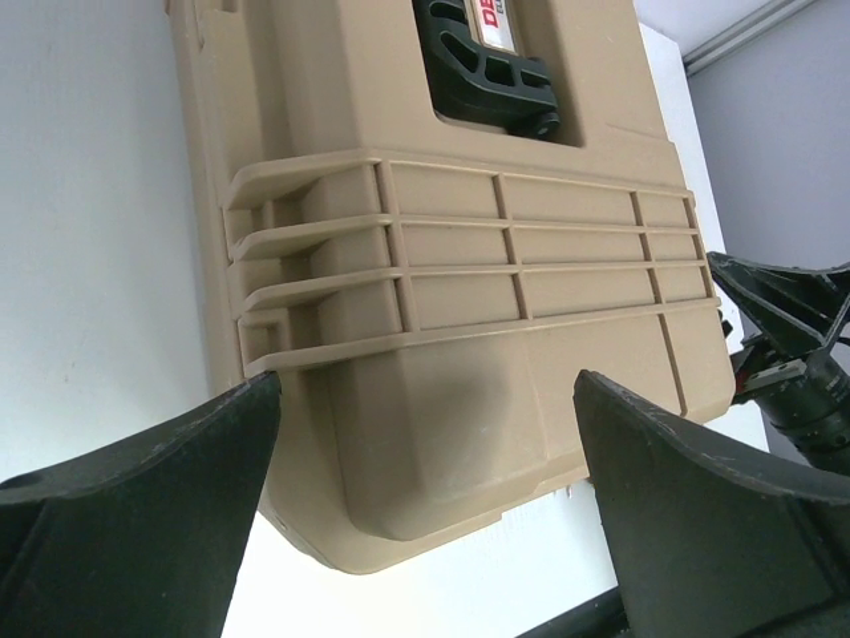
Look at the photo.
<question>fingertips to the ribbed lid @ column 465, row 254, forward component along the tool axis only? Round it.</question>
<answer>5 cm</answer>
